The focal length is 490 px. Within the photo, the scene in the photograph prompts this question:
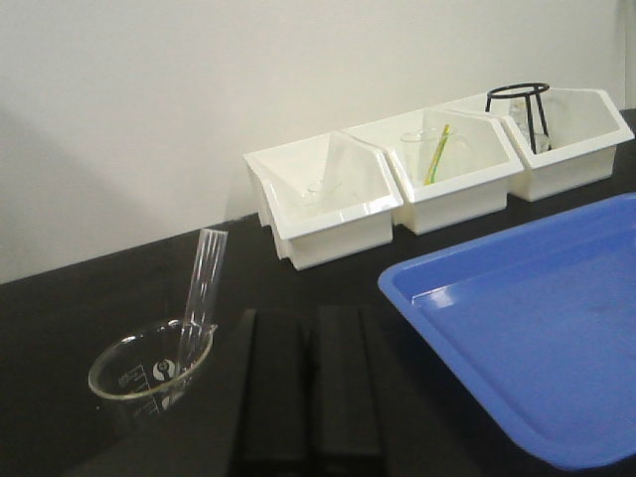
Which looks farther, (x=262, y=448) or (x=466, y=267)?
(x=466, y=267)

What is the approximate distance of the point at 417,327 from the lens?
388 millimetres

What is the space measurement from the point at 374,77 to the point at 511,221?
350 millimetres

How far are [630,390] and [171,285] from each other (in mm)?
493

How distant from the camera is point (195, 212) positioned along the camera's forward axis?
2.642 ft

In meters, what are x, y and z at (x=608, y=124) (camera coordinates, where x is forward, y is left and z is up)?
(0.645, -0.393, 0.121)

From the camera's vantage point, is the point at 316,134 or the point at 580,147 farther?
the point at 316,134

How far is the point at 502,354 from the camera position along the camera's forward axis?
0.38 m

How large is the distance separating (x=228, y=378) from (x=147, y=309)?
53.3 centimetres

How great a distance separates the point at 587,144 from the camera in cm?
61.6

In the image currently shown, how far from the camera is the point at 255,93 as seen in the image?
776 millimetres

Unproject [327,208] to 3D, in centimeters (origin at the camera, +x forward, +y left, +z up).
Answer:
(71.0, -2.9, 1.2)

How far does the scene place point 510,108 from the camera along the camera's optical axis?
692 mm

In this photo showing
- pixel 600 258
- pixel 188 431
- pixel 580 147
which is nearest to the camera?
pixel 188 431

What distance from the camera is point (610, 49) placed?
92.0 centimetres

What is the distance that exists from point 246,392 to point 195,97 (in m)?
0.72

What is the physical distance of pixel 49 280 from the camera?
732 millimetres
